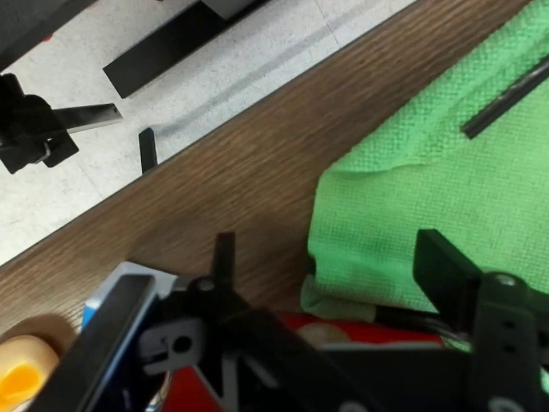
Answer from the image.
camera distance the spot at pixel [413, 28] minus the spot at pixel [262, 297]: -40mm
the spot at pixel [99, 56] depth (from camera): 852mm
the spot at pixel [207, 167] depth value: 190mm
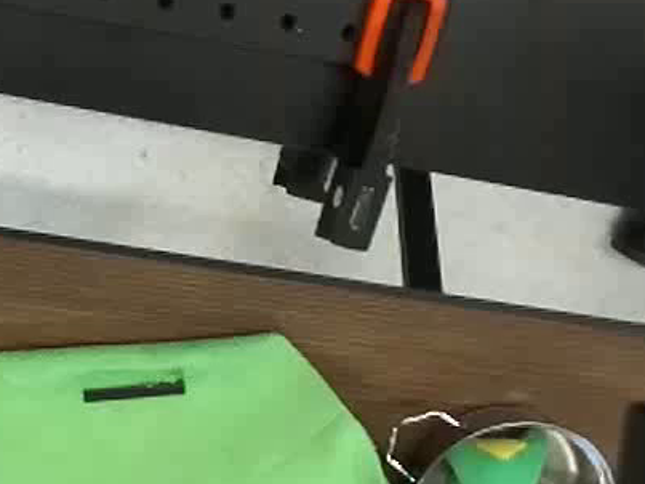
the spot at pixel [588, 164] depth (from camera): 560mm
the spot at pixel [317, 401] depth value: 567mm
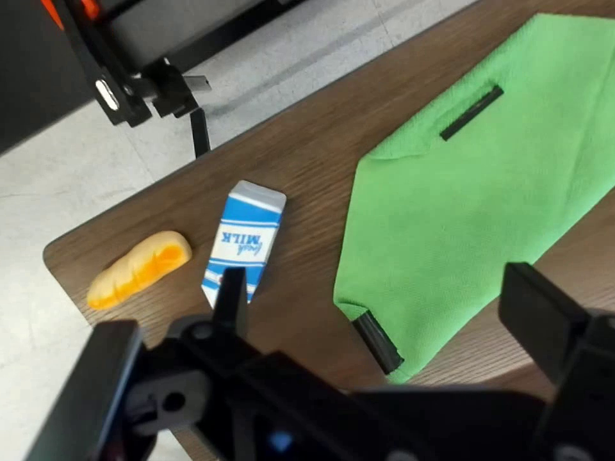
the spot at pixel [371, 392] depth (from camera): 93mm
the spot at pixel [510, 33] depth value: 314mm
